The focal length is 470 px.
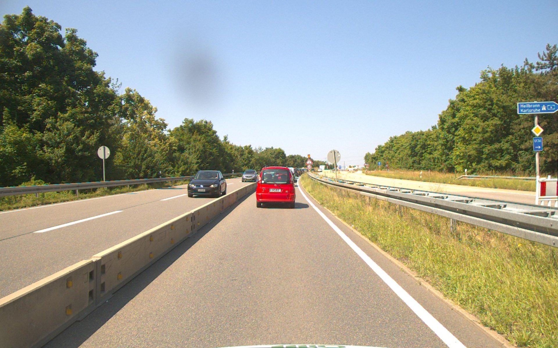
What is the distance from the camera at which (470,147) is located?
158ft

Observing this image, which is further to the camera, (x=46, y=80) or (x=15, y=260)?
(x=46, y=80)

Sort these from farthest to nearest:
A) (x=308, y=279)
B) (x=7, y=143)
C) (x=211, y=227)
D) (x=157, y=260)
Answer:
(x=7, y=143) → (x=211, y=227) → (x=157, y=260) → (x=308, y=279)

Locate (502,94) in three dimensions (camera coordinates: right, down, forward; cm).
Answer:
(2175, -730, 4666)

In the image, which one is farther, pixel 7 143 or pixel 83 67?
pixel 83 67

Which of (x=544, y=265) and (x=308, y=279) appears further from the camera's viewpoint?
(x=308, y=279)

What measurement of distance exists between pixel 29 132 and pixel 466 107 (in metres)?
41.5

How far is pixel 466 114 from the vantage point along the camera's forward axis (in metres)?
51.6

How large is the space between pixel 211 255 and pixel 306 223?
569 cm

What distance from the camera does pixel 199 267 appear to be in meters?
7.40

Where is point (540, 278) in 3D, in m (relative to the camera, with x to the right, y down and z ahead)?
(2.70, 1.08, 4.94)

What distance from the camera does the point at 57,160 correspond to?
2942cm

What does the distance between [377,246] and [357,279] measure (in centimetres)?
289

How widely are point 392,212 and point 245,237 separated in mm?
4243

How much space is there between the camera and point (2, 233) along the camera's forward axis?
1108cm

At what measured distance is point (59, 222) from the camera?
13.4 m

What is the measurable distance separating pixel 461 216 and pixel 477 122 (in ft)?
143

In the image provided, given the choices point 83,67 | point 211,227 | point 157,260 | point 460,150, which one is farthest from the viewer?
point 460,150

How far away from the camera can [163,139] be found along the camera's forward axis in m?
60.8

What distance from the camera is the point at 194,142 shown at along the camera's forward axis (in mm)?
69546

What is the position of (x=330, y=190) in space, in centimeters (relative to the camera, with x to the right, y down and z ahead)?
(252, 102, 2514)

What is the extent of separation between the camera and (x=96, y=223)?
43.2ft

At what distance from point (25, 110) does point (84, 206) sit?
15.7 meters
